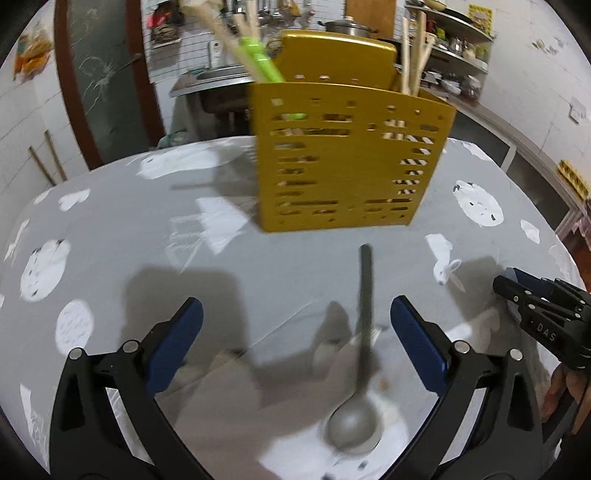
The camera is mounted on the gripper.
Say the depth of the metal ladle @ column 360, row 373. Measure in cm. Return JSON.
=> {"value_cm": 12.5}
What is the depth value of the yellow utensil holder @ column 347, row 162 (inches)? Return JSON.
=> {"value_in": 6.0}
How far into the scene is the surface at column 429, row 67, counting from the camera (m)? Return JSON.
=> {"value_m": 1.283}
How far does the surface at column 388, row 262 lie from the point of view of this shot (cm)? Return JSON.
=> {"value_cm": 18.2}
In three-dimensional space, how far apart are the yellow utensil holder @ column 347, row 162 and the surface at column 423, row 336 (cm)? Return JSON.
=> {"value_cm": 12.3}
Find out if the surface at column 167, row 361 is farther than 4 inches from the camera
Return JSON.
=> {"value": false}
